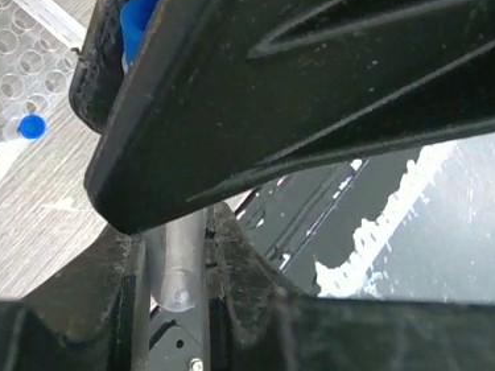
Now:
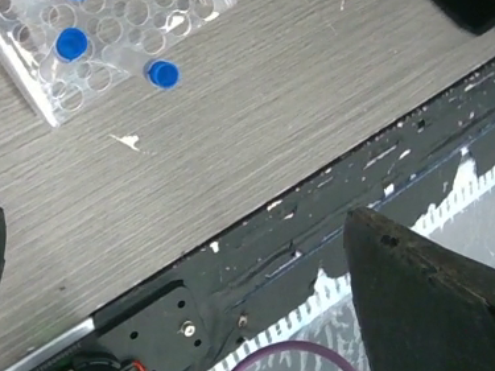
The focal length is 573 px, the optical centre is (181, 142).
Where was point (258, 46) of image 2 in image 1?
hidden
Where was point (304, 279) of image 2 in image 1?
[304, 278]
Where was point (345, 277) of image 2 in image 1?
[348, 262]
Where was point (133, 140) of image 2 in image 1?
[68, 203]
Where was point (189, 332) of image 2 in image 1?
[198, 368]
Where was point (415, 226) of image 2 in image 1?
[401, 188]
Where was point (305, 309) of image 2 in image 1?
hidden
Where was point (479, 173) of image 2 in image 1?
hidden
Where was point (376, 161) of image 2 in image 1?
hidden
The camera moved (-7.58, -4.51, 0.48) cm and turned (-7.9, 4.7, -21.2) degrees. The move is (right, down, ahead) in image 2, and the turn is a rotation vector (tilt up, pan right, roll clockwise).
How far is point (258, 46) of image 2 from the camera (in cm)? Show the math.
Same point in image 1: hidden, so can't triangulate
Estimated depth: about 39.8 cm
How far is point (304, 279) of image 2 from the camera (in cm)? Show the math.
Same point in image 1: (304, 278)
Lens distortion: small
Without the rotation = (304, 278) rotated by (7.9, -4.7, 21.2) degrees = (213, 223)
Shift in x = 213 - 304 = -91 px
Pixels from centre = 213 - 181 = 32 px
Depth = (focal length * move right - pixels from centre * move ahead) / shift = (573 * (-7.58) - 32 * 0.48) / (-91) = (-4343.34 - 15.36) / (-91) = -4358.7 / (-91) = 47.9 cm
